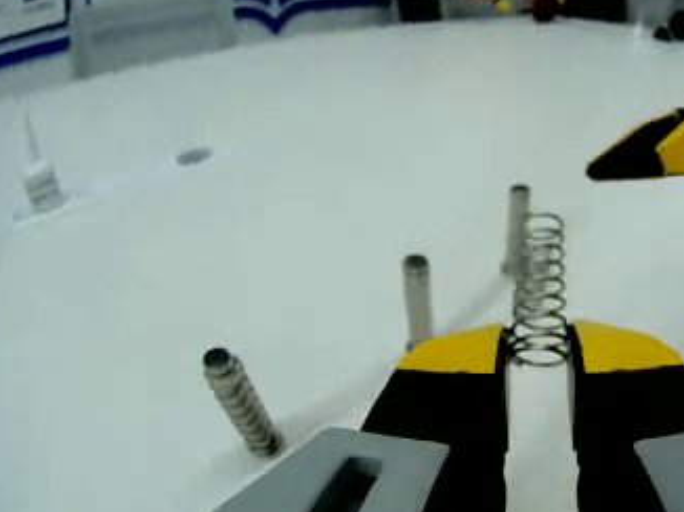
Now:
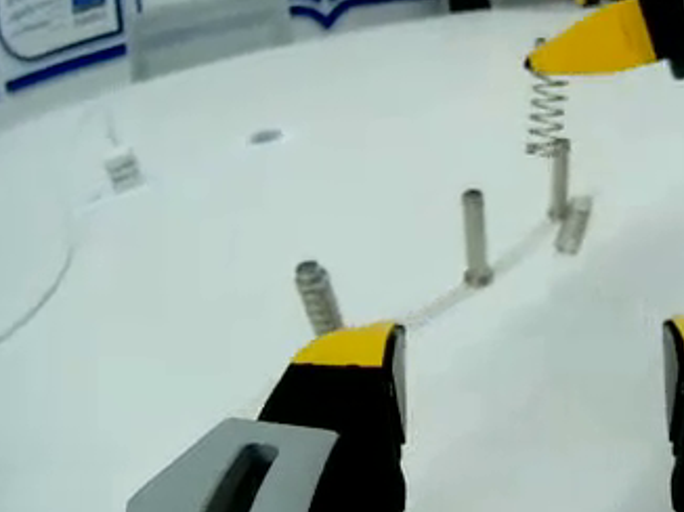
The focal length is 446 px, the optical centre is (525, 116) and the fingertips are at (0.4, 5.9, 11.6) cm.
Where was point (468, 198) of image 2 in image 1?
[411, 265]
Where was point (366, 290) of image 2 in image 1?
[290, 362]
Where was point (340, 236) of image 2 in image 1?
[267, 287]
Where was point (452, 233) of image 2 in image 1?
[392, 297]
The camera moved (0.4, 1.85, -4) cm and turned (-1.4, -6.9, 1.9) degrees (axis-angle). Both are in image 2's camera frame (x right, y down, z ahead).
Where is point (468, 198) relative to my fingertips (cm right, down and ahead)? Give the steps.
Match in image 1: (411, 265)
Lens distortion: too large to triangulate
Estimated depth ≈ 22.4 cm
Right of the camera = (x - centre x) × depth / focal length = (468 - 525) × 22.4 / 446 = -2.9 cm
Down from the camera = (y - centre y) × depth / focal length = (198 - 116) × 22.4 / 446 = 4.1 cm
Offset = (right, down, depth) - fingertips = (-2.9, 4.1, 22.4) - (0.4, 5.9, 11.6) = (-3.3, -1.8, 10.8) cm
Between the fingers? no
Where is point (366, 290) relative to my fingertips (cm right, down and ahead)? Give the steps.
Match in image 1: (290, 362)
Lens distortion: too large to triangulate
Estimated depth ≈ 23.1 cm
Right of the camera ≈ -9.2 cm
Down from the camera ≈ 10.0 cm
Offset = (right, down, depth) - fingertips = (-9.2, 10.0, 23.1) - (0.4, 5.9, 11.6) = (-9.6, 4.1, 11.5) cm
Between the fingers? no
